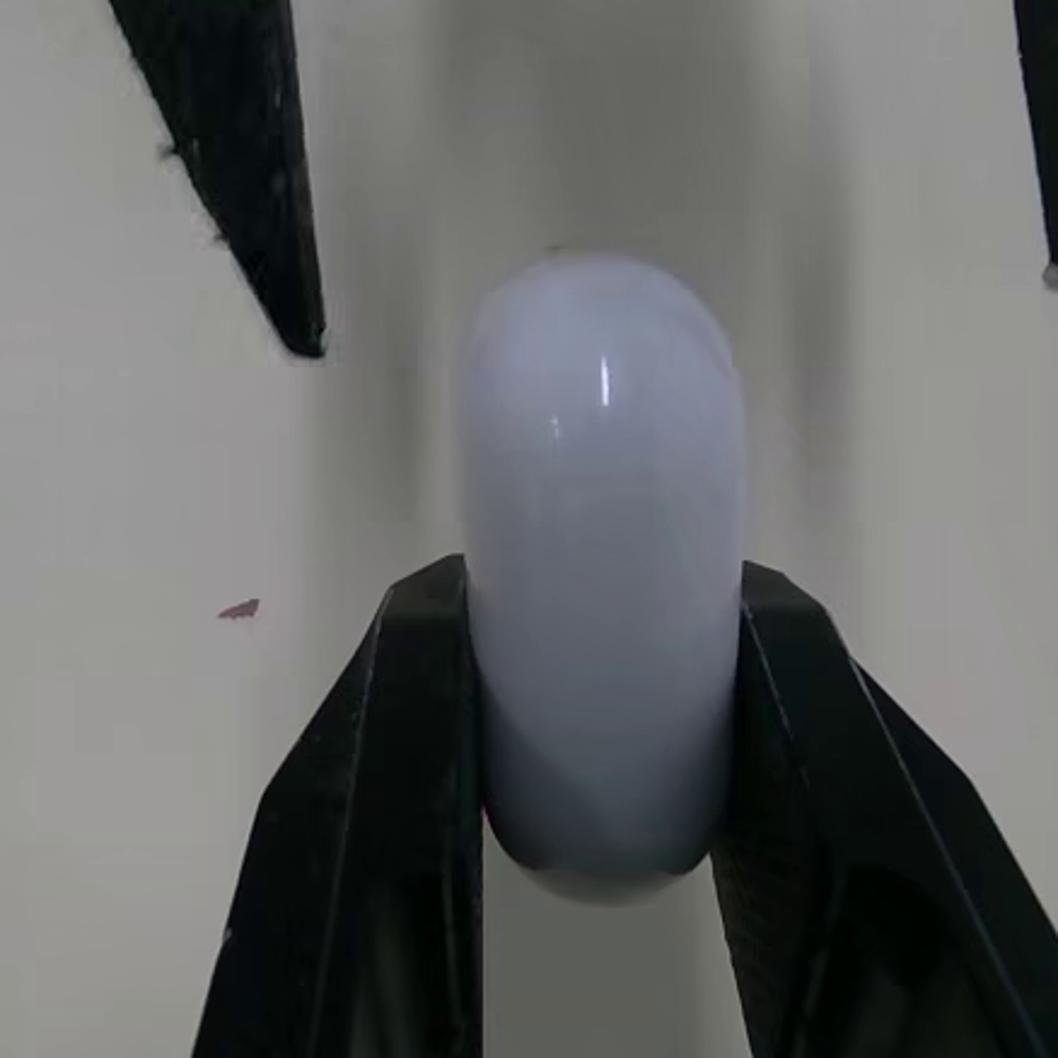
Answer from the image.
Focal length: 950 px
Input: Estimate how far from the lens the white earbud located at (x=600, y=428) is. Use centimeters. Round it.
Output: Approximately 6 cm.
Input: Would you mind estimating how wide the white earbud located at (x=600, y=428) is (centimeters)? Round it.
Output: Approximately 2 cm.
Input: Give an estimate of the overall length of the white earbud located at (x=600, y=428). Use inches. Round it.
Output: Approximately 2 in.
